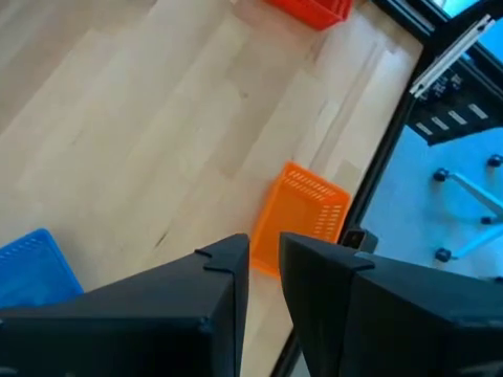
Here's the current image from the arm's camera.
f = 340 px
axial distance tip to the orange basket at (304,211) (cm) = 39.4
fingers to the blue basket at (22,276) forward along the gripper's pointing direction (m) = 0.243
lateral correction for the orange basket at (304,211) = right
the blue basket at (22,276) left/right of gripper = left
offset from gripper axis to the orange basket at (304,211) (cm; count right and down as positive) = [10.6, 15.4]
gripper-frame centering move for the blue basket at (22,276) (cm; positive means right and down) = [-25.6, 17.5]
